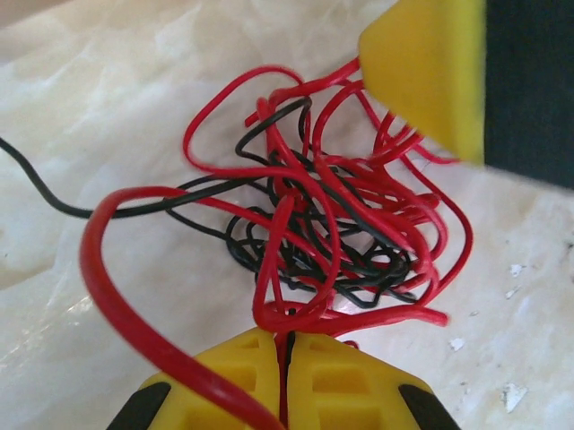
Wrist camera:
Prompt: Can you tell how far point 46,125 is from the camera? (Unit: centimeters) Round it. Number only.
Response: 10

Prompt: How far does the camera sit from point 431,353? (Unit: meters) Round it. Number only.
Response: 0.14

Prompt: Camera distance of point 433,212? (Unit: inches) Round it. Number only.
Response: 5

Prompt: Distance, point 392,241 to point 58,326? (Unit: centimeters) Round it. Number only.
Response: 10

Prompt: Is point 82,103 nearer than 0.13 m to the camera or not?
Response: yes

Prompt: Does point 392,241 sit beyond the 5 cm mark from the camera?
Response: yes

